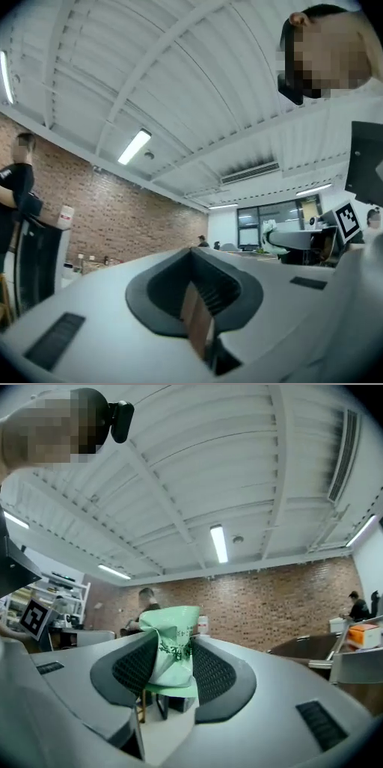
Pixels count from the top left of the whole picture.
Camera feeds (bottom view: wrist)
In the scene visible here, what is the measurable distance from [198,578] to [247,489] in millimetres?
3231

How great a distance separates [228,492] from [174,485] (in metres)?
1.030

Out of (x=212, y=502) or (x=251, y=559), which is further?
(x=251, y=559)

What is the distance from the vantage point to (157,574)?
16.715 feet

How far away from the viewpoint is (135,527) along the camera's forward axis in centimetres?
262.8

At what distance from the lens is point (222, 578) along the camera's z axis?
4047mm

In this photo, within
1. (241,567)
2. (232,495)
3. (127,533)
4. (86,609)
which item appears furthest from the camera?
(86,609)

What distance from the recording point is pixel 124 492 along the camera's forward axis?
5.561 feet

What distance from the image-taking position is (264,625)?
3.058m

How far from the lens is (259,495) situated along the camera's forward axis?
1.838 m

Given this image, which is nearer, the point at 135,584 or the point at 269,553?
the point at 269,553

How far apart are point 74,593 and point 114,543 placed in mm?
2552

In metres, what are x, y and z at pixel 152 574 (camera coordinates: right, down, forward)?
(-1.883, -0.094, 5.183)

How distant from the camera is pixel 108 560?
389.7 centimetres

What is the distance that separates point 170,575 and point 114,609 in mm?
3918

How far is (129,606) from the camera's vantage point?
4.974 metres

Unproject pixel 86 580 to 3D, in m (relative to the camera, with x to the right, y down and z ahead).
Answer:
(-6.708, 0.247, 5.431)
